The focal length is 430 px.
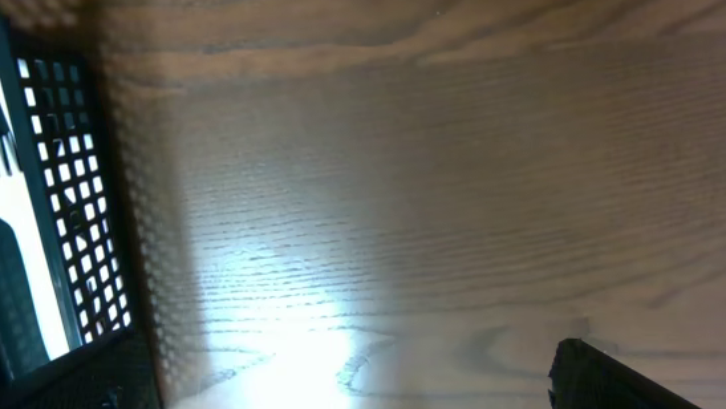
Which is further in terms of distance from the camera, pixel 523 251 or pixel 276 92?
pixel 523 251

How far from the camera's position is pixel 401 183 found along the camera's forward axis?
0.273 meters

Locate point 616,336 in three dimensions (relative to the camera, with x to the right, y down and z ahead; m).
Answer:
(0.179, 0.093, 0.308)

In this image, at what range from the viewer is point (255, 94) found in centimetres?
25.5

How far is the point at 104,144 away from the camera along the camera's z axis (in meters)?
0.250

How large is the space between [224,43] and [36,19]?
0.108 m

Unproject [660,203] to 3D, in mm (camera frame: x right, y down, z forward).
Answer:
(193, 0, 285)

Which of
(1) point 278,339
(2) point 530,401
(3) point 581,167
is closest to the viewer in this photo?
(3) point 581,167

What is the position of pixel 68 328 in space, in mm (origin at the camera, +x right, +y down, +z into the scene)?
(-140, 59, 197)

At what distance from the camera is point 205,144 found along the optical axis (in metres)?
0.261

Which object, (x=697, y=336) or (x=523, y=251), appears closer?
(x=523, y=251)

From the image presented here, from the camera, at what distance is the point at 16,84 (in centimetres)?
17.0

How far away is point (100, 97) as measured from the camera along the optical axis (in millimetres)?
250

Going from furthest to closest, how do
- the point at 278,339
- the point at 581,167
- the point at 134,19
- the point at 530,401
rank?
1. the point at 530,401
2. the point at 278,339
3. the point at 581,167
4. the point at 134,19

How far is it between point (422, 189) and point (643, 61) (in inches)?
5.91

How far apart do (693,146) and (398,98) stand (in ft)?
0.618

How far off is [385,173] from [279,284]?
4.03 inches

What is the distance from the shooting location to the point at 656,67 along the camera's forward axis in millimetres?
263

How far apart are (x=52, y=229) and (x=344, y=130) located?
0.159m

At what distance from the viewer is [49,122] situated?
0.643ft

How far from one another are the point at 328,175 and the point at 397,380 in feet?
0.514

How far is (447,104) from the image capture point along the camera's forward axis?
262mm

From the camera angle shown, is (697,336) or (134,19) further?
(697,336)
